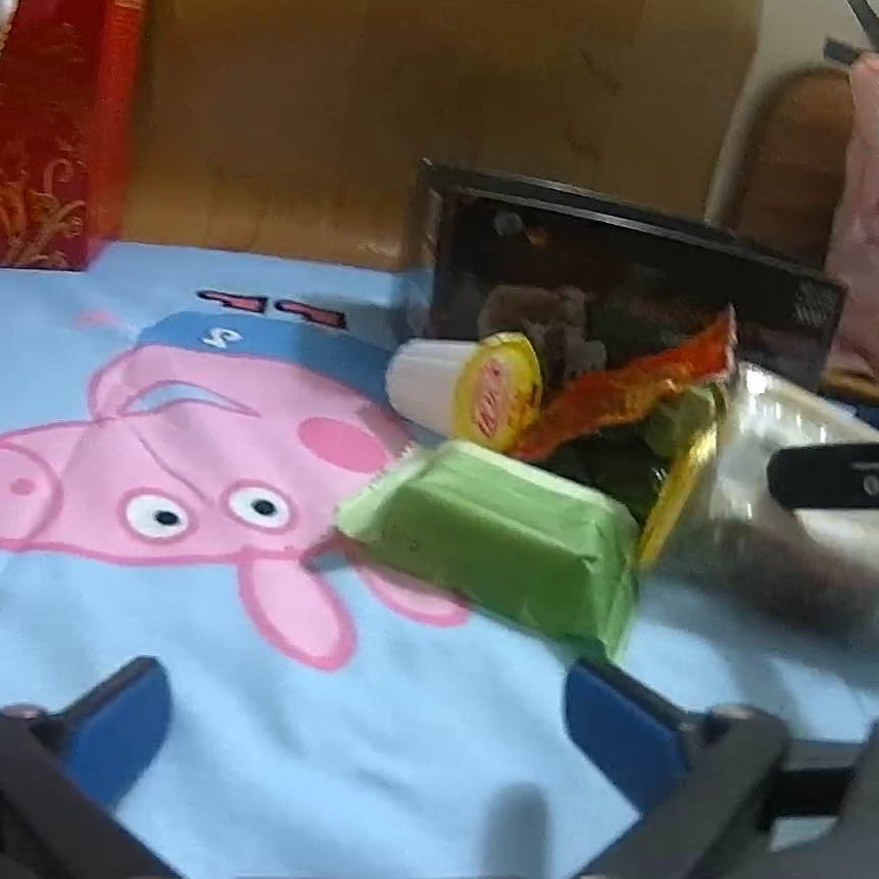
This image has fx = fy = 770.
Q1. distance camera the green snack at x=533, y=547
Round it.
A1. 19 cm.

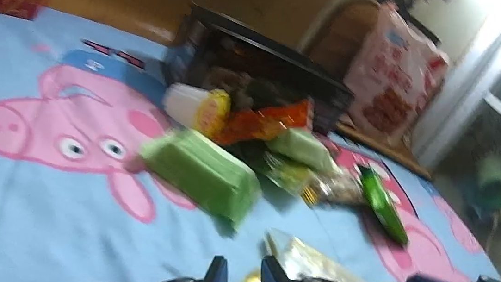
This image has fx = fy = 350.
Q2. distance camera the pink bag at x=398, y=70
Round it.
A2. 53 cm.

